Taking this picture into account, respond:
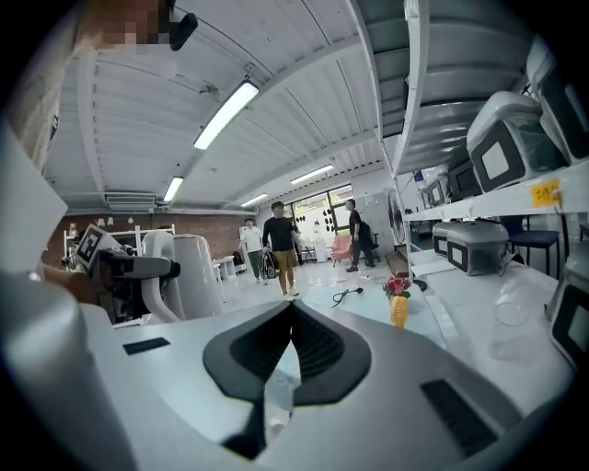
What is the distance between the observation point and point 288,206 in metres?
5.396

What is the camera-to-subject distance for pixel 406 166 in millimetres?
933

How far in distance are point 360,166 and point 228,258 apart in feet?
17.517

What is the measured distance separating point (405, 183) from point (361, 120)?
2.509 m

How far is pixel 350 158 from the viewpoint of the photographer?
134.36 inches

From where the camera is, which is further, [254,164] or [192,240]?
[254,164]

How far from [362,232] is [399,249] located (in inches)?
44.63

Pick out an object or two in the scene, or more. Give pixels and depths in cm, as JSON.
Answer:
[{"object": "brick wall", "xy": [207, 224], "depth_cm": 452.2}]

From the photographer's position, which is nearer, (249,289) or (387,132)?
(387,132)

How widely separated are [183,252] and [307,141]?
9.810ft

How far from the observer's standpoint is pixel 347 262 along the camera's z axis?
151.99 inches

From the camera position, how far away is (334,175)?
4414mm

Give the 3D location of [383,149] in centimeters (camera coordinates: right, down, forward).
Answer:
(92.4, -87.6, 119.1)

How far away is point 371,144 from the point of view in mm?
2760

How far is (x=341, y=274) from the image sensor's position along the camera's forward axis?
9.903 feet

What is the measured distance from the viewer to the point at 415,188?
10.810 ft

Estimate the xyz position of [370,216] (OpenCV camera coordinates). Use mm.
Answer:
(2141, -462, 3673)

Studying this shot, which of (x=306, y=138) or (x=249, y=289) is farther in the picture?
(x=249, y=289)
